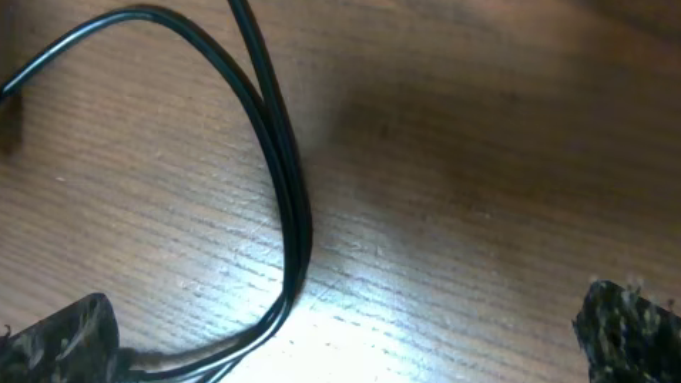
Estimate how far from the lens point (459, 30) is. 0.136 metres
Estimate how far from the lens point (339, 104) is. 0.144 metres
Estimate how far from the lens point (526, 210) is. 0.136 metres
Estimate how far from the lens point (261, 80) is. 0.147 metres
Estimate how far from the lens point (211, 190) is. 0.154 metres
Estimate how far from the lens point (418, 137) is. 0.140 metres
